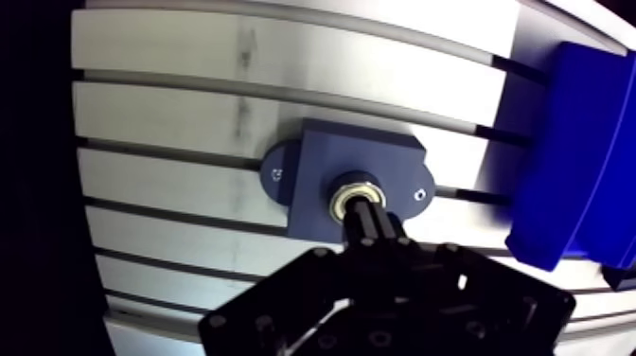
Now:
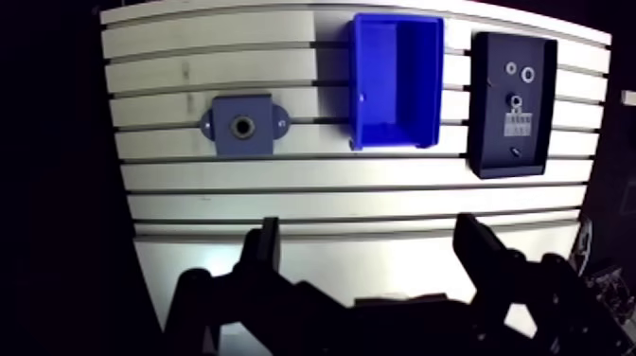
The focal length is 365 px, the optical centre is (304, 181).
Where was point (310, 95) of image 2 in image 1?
[474, 150]
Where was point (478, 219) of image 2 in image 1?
[578, 324]
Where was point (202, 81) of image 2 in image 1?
[274, 80]
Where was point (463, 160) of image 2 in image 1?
[597, 264]
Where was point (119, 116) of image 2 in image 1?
[91, 118]
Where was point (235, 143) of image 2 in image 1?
[328, 222]
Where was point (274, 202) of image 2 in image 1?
hidden
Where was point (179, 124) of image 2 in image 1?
[211, 157]
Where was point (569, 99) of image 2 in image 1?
out of view
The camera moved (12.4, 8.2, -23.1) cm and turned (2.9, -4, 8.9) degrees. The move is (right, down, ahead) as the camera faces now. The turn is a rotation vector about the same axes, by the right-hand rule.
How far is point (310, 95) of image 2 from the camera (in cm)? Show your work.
In image 1: (474, 150)
Lens distortion: too large to triangulate
Depth ≈ 46.1 cm
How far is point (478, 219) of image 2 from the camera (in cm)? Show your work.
In image 1: (578, 324)
Lens distortion: too large to triangulate
Depth ≈ 54.2 cm
